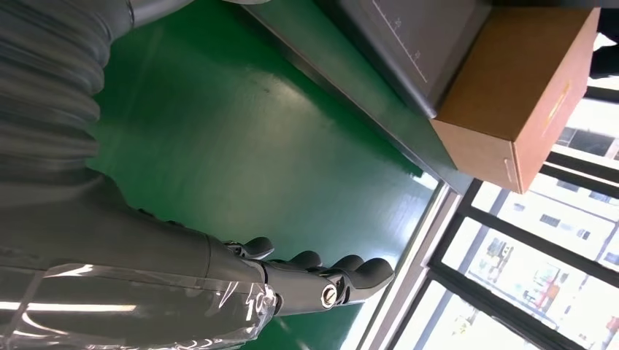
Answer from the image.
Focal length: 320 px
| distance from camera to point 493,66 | 0.425 m |
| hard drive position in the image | Not found |
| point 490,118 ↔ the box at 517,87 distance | 0.049 m |
